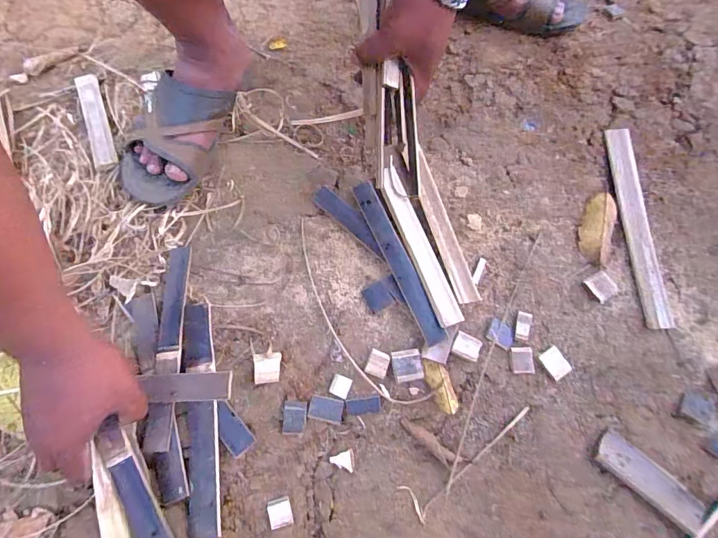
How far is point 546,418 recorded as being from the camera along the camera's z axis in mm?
457

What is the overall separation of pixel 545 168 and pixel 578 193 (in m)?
0.052

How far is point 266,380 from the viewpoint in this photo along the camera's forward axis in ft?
1.473

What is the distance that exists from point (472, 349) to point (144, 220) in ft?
1.364

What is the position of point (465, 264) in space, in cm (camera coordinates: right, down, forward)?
(12.3, -0.7, 49.5)

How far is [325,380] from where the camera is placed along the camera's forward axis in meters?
0.457

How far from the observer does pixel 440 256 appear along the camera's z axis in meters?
0.493

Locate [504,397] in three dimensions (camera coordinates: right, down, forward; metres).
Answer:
(0.156, 0.137, 0.465)

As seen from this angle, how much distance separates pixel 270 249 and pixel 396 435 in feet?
0.822

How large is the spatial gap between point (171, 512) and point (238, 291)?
8.76 inches

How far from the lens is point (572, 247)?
1.701ft

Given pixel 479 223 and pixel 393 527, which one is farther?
pixel 479 223

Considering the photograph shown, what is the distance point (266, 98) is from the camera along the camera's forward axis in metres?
0.580

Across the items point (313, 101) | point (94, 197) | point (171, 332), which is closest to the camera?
point (171, 332)

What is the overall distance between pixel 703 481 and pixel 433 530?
0.279m

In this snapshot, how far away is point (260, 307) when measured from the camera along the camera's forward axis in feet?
1.586

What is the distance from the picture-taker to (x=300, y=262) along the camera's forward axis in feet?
1.636

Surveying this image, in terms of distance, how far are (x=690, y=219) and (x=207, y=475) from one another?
63.6 centimetres

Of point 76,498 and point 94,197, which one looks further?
point 94,197

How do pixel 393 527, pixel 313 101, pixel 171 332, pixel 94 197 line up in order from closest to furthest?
pixel 393 527, pixel 171 332, pixel 94 197, pixel 313 101

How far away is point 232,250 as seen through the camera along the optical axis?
19.71 inches

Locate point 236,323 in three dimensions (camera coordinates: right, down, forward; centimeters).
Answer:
(-13.9, 6.0, 47.8)

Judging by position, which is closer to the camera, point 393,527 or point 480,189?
point 393,527
